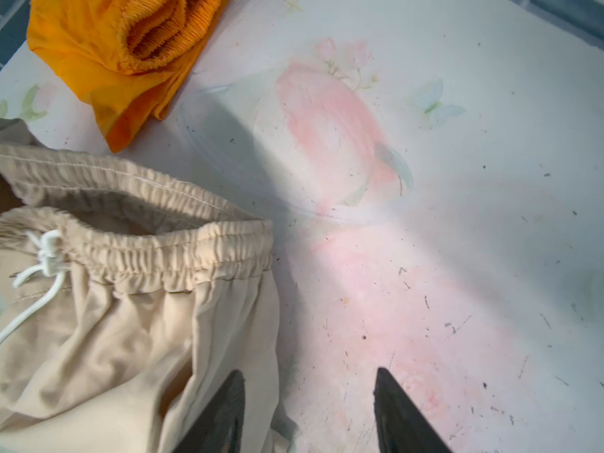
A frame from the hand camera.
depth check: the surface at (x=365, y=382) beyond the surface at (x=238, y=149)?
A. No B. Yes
A.
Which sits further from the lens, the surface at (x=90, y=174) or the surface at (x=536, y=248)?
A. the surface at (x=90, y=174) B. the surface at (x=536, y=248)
B.
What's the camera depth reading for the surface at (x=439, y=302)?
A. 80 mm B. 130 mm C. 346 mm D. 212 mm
D.
